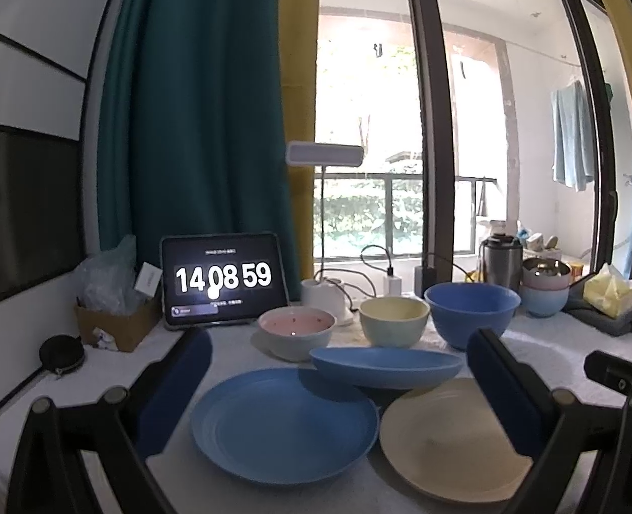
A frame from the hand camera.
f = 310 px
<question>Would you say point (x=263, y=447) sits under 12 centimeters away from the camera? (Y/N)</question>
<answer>N</answer>
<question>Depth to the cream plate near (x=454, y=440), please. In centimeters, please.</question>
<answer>25.8 centimeters</answer>
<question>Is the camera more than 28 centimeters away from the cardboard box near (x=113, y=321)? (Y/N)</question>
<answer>Y</answer>
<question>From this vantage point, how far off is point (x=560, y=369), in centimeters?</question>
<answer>32.7 centimeters</answer>
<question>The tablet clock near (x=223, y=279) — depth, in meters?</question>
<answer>0.582 meters</answer>
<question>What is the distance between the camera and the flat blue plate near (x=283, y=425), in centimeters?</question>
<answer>30.3 centimeters</answer>
